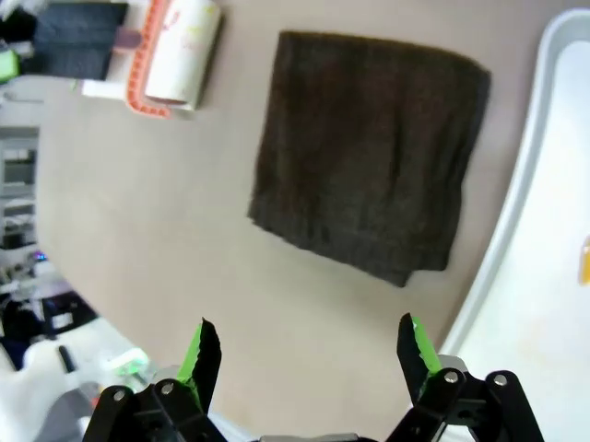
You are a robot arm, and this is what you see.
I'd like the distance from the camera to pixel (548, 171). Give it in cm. Close to 17.8 cm.
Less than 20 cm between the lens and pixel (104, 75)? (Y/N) N
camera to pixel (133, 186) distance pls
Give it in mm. The depth is 382 mm.
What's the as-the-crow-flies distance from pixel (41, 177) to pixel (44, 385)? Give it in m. My estimate is 0.406 m.
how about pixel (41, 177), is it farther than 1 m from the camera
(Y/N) N
